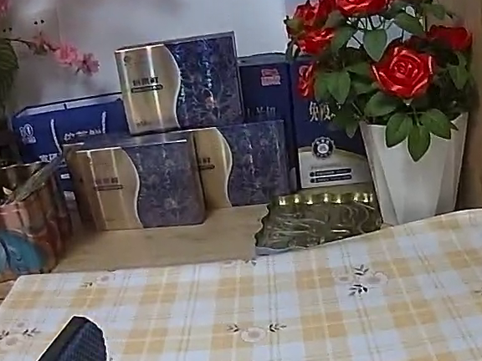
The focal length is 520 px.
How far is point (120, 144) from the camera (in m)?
0.880
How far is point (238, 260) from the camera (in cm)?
79.8
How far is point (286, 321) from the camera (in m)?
0.593
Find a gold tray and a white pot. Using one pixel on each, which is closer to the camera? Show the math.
Gold tray: at (300, 220), depth ≈ 90.7 cm
White pot: at (412, 190), depth ≈ 79.1 cm
Compare the depths: 79.1 < 90.7
Closer: white pot
